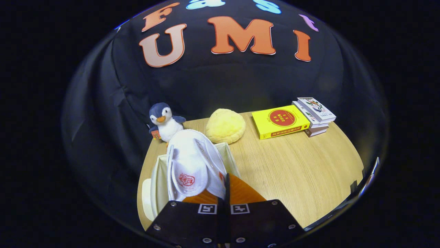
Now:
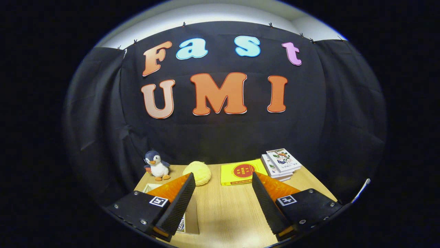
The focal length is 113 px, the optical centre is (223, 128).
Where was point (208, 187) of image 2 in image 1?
[244, 144]
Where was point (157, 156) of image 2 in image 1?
[167, 109]
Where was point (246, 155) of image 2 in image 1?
[273, 104]
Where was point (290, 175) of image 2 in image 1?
[326, 127]
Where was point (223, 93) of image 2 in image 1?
[249, 33]
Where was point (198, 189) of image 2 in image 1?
[231, 148]
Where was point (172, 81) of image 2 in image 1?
[183, 25]
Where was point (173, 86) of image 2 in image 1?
[184, 29]
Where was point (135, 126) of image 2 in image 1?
[133, 85]
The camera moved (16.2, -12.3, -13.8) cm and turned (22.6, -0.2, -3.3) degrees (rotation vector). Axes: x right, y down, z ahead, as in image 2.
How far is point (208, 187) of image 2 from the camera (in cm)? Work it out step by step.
Match in image 1: (244, 144)
Lens distortion: too large to triangulate
Depth by eye: about 54.4 cm
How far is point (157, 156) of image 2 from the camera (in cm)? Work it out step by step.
Match in image 1: (167, 109)
Lens distortion: too large to triangulate
Depth by eye: about 56.6 cm
